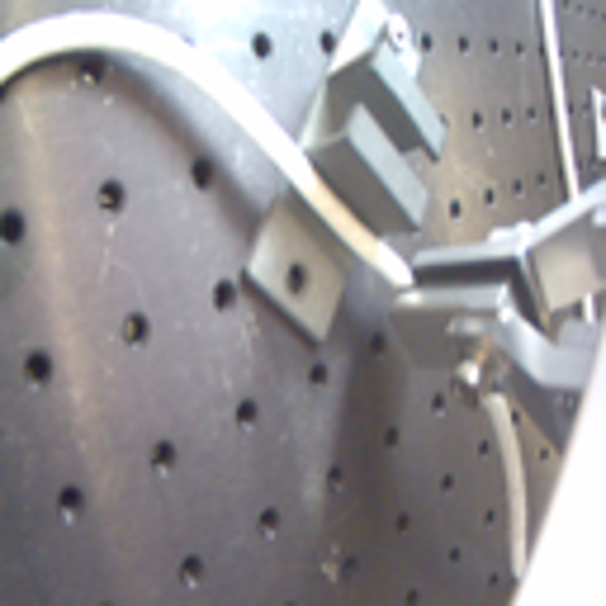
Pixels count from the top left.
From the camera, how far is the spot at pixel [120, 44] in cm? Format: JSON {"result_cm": 10}
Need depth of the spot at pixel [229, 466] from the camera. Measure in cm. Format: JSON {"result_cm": 13}
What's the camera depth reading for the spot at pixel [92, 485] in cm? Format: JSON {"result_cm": 11}
